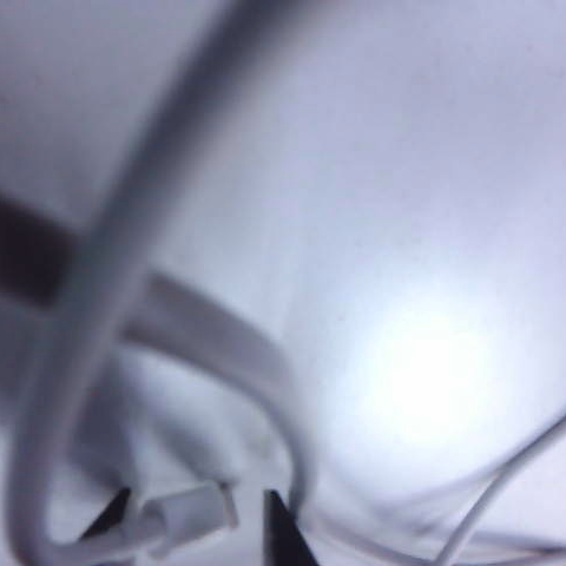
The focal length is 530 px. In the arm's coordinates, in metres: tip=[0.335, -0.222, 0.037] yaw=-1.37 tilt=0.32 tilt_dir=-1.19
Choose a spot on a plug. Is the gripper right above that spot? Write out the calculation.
Plug: pixel (189, 514)
Where the gripper would land: (187, 457)
Error right in the picture ≈ -0.001 m
Error up in the picture ≈ -0.010 m
Picture right, in the arm's axes = (cos(yaw), sin(yaw)) = (cos(-1.37), sin(-1.37)) = (0.199, -0.980)
Picture up, in the arm's axes = (-sin(yaw), cos(yaw)) = (0.980, 0.199)
Move = error right × picture right + error up × picture up = -0.001 × (0.199, -0.980) + (-0.010) × (0.980, 0.199) = (-0.010, -0.001) m
New position = tip + move = (0.335, -0.222) + (-0.010, -0.001) = (0.325, -0.223) m
Length of the move = √((-0.010)² + (-0.001)²) = 0.010 m
Lined up (within 0.02 m)? 0.010 < 0.02, so yes
